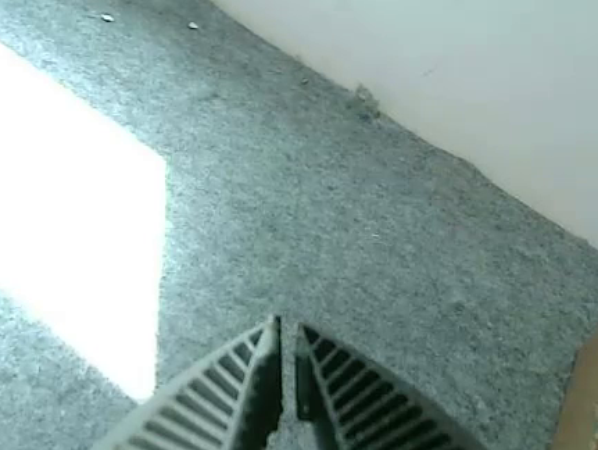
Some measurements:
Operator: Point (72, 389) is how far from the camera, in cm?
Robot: I'd say 26.3 cm.
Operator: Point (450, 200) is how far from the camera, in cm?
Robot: I'd say 42.2 cm.
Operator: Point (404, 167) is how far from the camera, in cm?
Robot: I'd say 43.6 cm.
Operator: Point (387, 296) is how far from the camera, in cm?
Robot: I'd say 34.6 cm.
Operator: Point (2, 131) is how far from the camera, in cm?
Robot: I'd say 36.6 cm.
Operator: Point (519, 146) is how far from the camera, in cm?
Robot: I'd say 48.8 cm.
